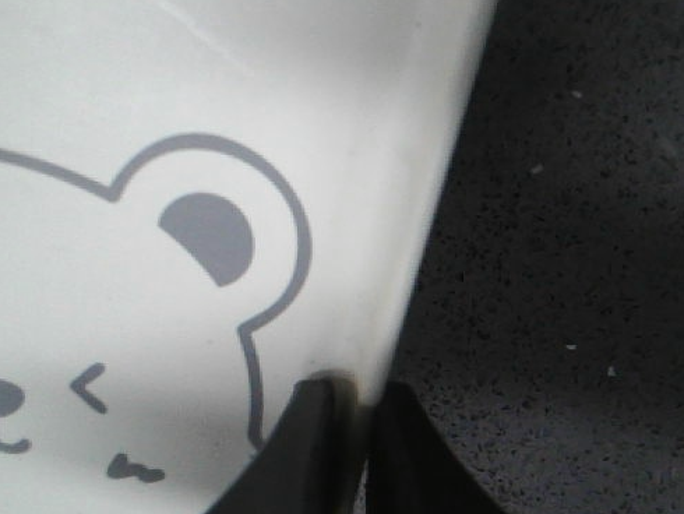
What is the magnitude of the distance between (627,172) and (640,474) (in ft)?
0.292

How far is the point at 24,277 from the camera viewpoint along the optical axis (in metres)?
0.117

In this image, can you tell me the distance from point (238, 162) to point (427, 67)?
1.42 inches

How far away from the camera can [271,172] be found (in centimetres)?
10.8

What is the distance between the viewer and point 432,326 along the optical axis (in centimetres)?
20.8

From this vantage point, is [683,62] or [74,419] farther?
[683,62]

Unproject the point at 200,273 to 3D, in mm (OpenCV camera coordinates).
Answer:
(-23, 3, 113)

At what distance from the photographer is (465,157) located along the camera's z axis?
20.3cm

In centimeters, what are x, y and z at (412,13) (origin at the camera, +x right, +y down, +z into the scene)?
(1.2, -4.0, 11.3)

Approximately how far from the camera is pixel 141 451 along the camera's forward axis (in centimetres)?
12.3

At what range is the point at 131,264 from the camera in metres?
0.114

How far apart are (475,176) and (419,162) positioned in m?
0.094

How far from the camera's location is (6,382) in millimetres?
123

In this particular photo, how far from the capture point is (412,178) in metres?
0.111

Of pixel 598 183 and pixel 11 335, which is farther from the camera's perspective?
pixel 598 183

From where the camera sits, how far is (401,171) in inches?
4.27

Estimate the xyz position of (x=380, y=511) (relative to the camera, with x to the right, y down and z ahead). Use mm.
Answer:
(5, 34, 91)

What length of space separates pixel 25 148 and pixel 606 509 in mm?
184

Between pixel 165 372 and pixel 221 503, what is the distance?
0.043 metres
